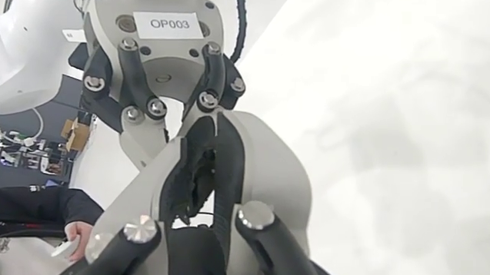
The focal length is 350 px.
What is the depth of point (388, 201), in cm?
30.1
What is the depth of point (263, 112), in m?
0.49
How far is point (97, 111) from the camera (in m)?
0.17
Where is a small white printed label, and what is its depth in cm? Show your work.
Position in the image: (153, 25)
Edge pixels: (136, 25), (198, 25)
Size in pixels = 198 - 136 = 62 px
Actual size ≈ 3.4 cm
Distance from the camera = focal length · actual size / size in pixels = 350 · 3.4 / 62 = 19.2 cm
